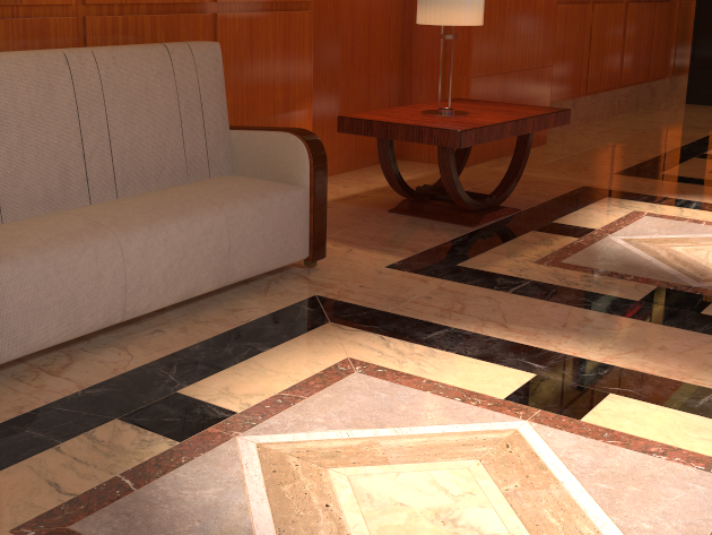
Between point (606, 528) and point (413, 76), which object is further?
point (413, 76)

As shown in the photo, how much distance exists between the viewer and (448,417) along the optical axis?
2873 millimetres

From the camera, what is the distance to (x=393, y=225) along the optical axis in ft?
16.6

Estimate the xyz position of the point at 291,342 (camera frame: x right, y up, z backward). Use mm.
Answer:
(-222, -253, -3419)

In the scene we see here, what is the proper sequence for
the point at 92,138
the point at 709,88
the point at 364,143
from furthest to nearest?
the point at 709,88 → the point at 364,143 → the point at 92,138

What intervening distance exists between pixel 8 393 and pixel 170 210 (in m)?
0.93

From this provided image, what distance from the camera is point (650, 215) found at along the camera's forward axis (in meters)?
5.44

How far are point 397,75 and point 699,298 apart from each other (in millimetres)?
3241

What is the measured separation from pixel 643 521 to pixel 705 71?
8929 millimetres

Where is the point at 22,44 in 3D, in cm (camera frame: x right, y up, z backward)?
(-127, 85, -374)

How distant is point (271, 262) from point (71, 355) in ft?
3.30

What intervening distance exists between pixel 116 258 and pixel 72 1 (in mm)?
1243

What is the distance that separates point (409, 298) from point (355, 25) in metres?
2.83

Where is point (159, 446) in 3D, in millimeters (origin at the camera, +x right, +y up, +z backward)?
(-517, -470, -2641)

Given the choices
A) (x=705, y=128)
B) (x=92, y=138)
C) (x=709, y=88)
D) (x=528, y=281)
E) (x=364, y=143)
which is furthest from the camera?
(x=709, y=88)

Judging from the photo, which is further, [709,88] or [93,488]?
[709,88]

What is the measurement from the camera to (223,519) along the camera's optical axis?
7.55 feet

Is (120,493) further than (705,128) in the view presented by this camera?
No

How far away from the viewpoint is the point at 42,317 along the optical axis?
10.0 ft

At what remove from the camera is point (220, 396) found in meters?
2.97

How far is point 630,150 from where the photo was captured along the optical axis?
296 inches

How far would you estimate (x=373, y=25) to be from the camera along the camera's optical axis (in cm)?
639

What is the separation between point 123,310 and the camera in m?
3.35
